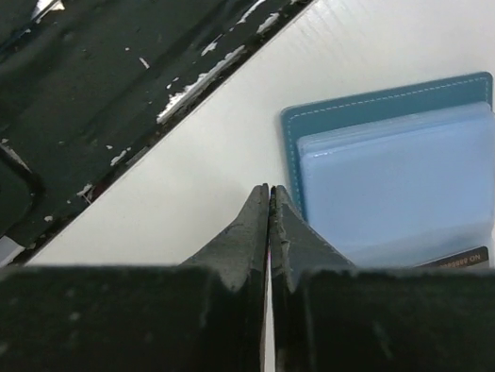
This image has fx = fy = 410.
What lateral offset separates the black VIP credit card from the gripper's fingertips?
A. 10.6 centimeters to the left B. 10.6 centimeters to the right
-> B
